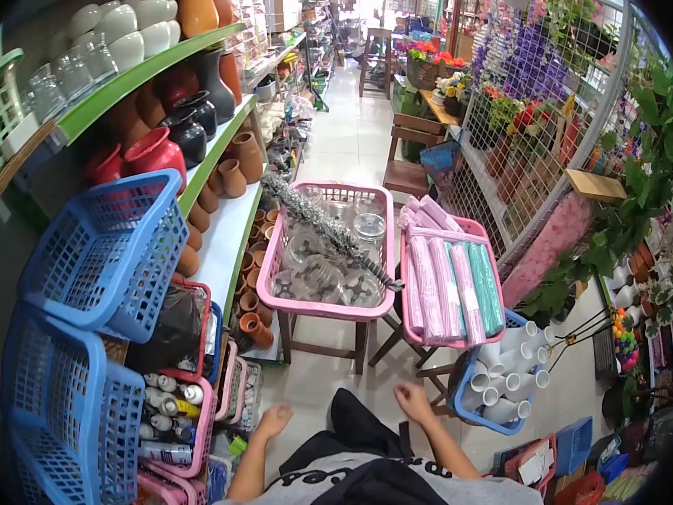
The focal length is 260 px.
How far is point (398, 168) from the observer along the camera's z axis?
1.74 meters

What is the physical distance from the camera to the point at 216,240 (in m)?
0.97

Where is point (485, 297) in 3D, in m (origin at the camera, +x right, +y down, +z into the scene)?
(0.427, 0.128, 0.642)

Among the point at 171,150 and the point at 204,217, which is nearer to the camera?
the point at 171,150

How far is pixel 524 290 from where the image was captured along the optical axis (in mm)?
783

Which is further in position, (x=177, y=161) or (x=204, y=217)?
(x=204, y=217)

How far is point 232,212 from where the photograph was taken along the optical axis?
1.07 m

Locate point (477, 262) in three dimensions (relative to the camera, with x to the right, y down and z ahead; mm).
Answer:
(434, 31, 708)

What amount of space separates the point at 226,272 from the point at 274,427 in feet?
1.92

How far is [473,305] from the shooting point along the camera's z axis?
1.950ft

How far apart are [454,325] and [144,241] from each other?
0.66 meters

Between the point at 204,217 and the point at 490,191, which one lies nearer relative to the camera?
the point at 204,217

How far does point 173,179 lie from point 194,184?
259 mm

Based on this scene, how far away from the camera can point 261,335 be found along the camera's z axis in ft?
3.58

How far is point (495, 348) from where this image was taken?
70.3 cm

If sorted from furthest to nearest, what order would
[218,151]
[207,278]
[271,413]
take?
[207,278] > [218,151] > [271,413]

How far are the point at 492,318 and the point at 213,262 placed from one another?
96.8cm

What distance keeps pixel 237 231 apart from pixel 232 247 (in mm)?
85

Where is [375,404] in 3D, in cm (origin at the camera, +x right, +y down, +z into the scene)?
(23.2, 86.9, 127.9)

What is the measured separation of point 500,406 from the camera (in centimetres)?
58.9

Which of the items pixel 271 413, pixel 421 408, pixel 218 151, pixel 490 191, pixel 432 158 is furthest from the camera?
pixel 432 158

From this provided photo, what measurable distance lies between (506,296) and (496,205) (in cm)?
42.8

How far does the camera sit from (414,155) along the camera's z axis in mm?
2172
